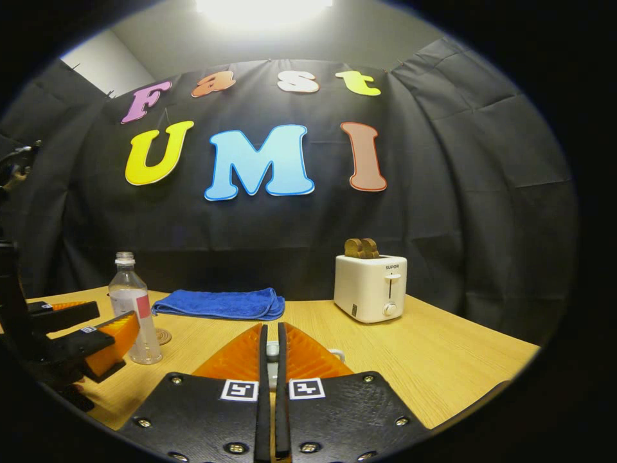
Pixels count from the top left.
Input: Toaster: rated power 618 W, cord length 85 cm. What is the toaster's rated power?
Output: The toaster's rated power is 618 W.
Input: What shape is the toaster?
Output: The toaster is a box shape with rounded edges.
Input: Which lies at a shorter distance from the camera: the bottle at (135, 305) or point (263, 211)?
Output: The bottle at (135, 305).
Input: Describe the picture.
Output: A robot gripper faces a wooden table with a bottle, a blue cloth and a white toaster holding bread, in front of a black backdrop with colourful letters.
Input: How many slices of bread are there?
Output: Two slices
